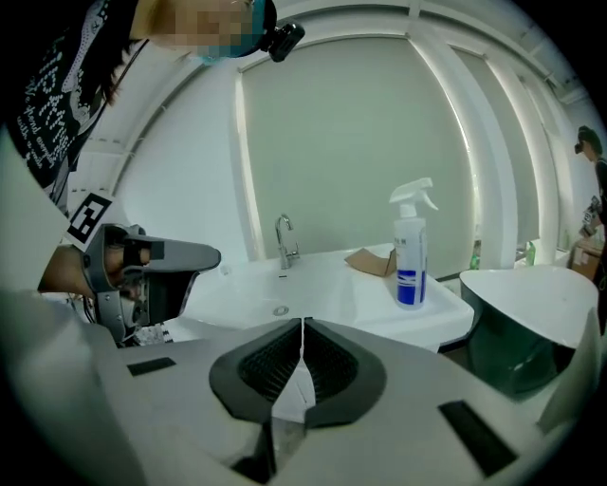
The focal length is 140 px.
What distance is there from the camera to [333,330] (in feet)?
0.271

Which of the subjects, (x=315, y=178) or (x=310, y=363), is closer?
(x=310, y=363)

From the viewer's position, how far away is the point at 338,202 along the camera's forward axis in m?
0.803

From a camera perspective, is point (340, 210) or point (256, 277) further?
point (340, 210)

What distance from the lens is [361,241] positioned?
0.818 meters

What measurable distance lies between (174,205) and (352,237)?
141.1cm

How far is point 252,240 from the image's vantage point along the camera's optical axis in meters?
0.874

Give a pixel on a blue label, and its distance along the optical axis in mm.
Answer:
[407, 288], 231 mm

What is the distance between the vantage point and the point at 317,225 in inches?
33.69

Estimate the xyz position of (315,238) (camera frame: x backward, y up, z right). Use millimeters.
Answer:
(-875, 55, 75)

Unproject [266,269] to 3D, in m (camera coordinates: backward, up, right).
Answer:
(-0.729, -0.113, -0.191)

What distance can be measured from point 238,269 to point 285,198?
51.9cm

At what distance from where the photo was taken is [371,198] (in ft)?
2.485

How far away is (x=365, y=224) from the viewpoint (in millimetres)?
794

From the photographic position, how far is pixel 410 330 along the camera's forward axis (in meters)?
0.167

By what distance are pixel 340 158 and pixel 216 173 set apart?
2.584 feet

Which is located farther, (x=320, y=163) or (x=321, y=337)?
(x=320, y=163)

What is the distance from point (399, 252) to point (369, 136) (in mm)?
838
